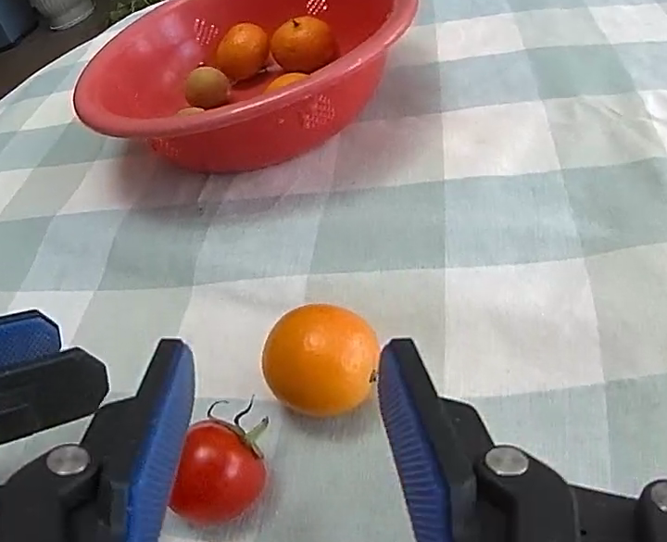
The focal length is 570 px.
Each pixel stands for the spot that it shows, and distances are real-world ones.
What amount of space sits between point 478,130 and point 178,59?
0.205 m

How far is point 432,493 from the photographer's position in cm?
8.3

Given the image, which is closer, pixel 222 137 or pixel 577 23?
pixel 222 137

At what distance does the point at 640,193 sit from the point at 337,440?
157mm

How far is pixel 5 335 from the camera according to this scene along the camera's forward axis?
0.150 metres

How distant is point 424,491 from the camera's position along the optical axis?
0.086 m

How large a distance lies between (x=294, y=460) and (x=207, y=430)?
3.3 centimetres

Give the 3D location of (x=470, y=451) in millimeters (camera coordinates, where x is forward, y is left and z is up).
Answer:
(88, -23, -30)

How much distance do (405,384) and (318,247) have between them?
5.28 inches

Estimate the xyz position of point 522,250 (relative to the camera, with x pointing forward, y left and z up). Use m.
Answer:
(0.211, -0.073, 0.007)

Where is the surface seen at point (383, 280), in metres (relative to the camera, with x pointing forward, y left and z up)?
(0.218, -0.019, -0.004)

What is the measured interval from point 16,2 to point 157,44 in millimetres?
2464

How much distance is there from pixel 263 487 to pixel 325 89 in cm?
15.4

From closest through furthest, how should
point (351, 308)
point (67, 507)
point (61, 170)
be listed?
point (67, 507), point (351, 308), point (61, 170)

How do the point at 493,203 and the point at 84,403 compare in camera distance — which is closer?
the point at 84,403

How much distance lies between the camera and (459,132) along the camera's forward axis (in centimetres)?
26.7

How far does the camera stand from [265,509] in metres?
0.169

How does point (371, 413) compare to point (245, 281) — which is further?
point (245, 281)

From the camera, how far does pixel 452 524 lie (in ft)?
0.250

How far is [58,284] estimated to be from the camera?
26.1cm

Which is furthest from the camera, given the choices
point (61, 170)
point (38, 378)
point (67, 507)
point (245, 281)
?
point (61, 170)

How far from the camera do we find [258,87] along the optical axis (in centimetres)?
34.4

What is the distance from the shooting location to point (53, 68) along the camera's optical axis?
1.569ft
